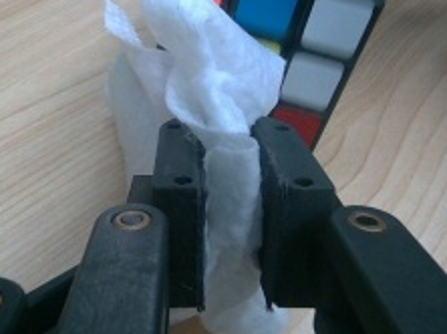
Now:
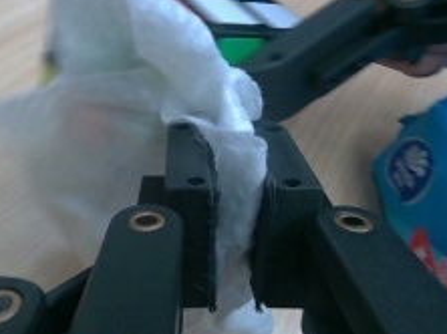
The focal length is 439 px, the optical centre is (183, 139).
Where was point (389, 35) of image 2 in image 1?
moved
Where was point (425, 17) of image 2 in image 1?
moved
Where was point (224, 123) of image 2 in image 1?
moved
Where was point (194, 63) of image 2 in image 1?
moved
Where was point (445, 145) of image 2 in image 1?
out of view
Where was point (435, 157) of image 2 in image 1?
out of view
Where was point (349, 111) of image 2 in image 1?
out of view
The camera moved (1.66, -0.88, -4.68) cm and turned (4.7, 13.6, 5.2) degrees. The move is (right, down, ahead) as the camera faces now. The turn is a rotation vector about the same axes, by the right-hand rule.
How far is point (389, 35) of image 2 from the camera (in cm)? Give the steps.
Match in image 1: it moved, so can't triangulate
Depth ≈ 11.2 cm
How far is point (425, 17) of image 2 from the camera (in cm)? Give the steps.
Match in image 1: it moved, so can't triangulate
Depth ≈ 11.3 cm
